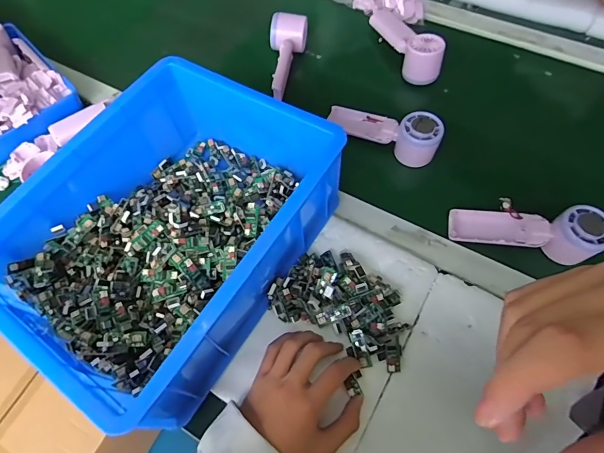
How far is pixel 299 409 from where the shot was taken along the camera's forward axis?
0.35 metres

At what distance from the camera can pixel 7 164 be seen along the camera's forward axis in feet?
1.75

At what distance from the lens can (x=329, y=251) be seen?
0.47m

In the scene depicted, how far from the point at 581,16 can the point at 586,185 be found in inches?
12.88

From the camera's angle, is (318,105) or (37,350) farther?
(318,105)

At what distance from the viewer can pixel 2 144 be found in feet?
1.75

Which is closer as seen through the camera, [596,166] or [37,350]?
[37,350]

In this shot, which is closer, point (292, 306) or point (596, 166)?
point (292, 306)

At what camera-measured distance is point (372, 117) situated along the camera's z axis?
571 mm

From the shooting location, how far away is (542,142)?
79.8cm

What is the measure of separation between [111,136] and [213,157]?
136 mm

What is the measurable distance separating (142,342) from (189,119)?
31.5cm

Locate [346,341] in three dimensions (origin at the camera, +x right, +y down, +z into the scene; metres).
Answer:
(0.047, 0.124, 0.420)

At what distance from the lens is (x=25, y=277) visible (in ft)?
1.30

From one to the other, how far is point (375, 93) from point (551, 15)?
323 millimetres

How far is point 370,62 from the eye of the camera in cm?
69.3

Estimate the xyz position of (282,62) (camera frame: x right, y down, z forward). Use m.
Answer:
(-0.031, -0.253, 0.595)

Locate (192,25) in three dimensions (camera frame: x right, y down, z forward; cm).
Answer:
(-20.1, -36.8, 69.7)

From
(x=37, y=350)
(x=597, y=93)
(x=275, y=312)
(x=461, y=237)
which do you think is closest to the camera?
(x=37, y=350)

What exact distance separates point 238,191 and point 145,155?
132 mm

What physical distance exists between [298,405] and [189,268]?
0.560ft

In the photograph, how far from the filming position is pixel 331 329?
0.42 meters

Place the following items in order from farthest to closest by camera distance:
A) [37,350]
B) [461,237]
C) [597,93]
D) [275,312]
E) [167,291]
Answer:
[597,93], [461,237], [275,312], [167,291], [37,350]
